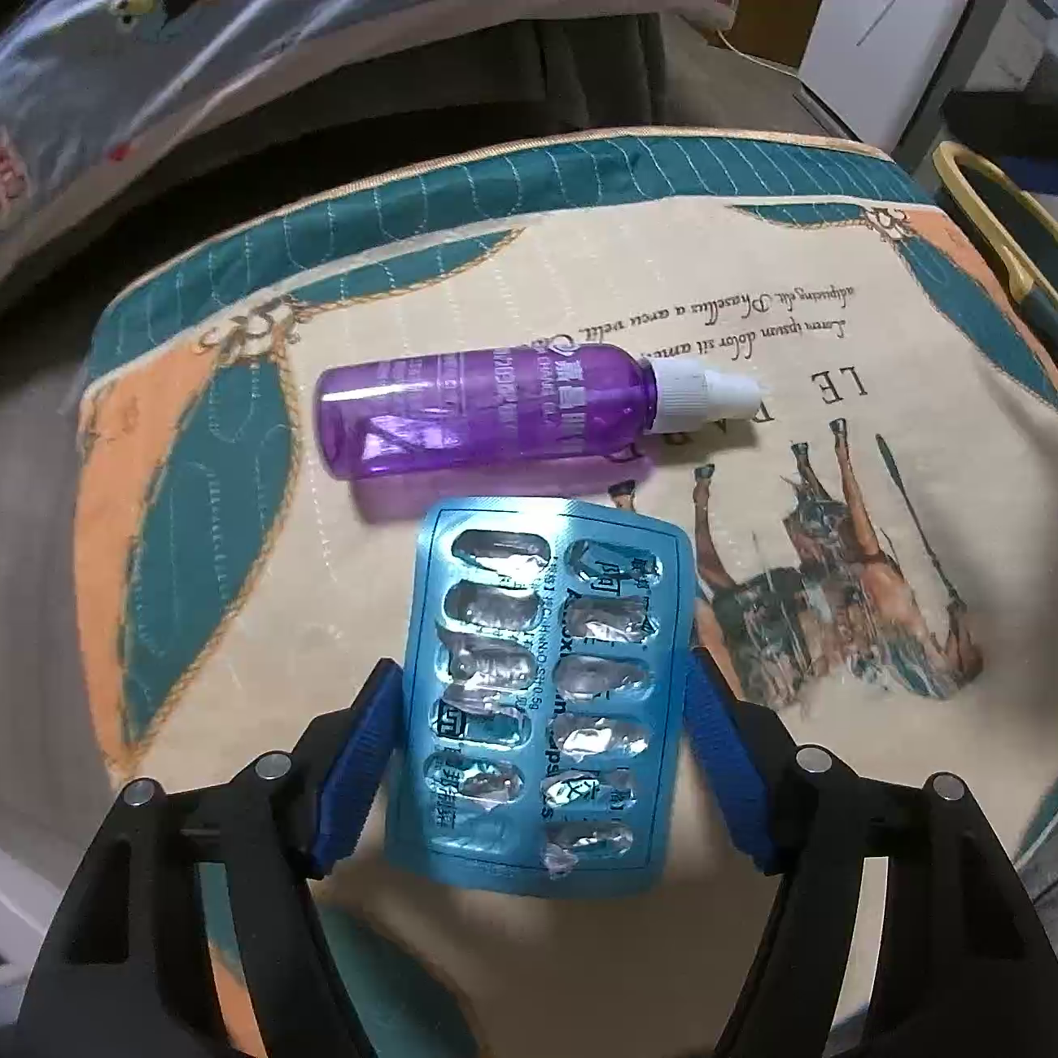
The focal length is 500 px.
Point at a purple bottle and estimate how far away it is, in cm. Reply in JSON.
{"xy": [489, 408], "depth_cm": 12.1}
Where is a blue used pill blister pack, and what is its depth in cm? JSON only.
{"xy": [546, 692], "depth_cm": 10.8}
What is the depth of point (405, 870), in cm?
9.9
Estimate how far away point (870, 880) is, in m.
0.109
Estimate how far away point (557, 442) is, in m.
0.129
